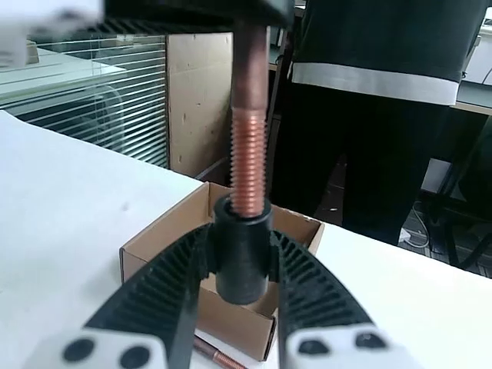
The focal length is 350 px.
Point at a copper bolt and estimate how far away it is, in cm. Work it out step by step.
Location: (250, 46)
Opposite edges: (246, 217), (251, 25)
Size in pixels = √((251 − 246)² + (217 − 25)²) = 192 px
True size ≈ 6.0 cm
Depth = focal length × true size ÷ size in pixels = 350 × 6.0 ÷ 192 = 10.9 cm
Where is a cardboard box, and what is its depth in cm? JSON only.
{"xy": [247, 327], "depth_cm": 27.9}
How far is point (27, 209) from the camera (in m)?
0.42
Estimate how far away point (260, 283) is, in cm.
13.5
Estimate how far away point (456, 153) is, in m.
1.60
